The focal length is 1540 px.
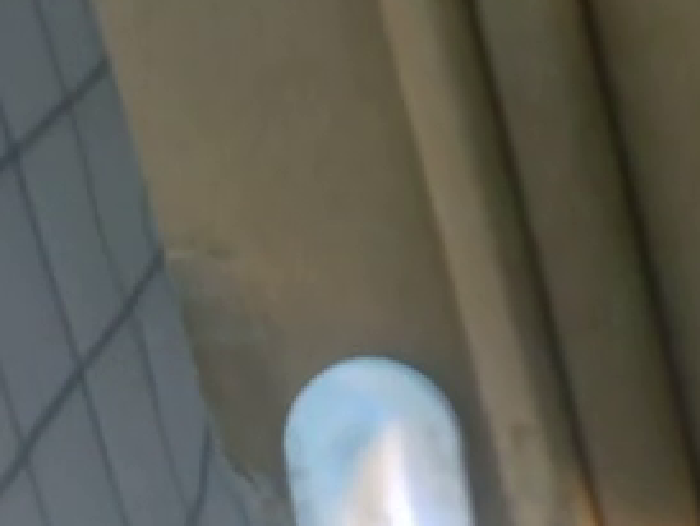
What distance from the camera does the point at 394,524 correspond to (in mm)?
135

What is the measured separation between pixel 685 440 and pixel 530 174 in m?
0.025

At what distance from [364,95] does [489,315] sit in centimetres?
2.1

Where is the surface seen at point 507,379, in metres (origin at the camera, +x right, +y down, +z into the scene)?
(0.013, 0.010, 0.127)

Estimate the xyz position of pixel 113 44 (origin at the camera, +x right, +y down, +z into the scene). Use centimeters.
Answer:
(-2.1, -1.9, 13.3)

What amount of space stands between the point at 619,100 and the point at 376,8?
0.021 metres

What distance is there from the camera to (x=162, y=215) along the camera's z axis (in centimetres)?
13.7

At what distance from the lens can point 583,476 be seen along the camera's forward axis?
12.8cm

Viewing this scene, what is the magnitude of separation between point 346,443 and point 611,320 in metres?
0.026

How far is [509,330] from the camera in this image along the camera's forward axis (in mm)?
126

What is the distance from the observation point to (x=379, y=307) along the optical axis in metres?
0.132

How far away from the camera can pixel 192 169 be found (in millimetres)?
135

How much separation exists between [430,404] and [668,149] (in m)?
0.031

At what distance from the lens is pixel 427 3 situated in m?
0.119

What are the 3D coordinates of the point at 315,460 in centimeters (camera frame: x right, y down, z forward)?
(-0.3, 1.7, 13.6)

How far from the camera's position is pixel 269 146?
131 millimetres

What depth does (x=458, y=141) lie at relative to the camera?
0.122 m
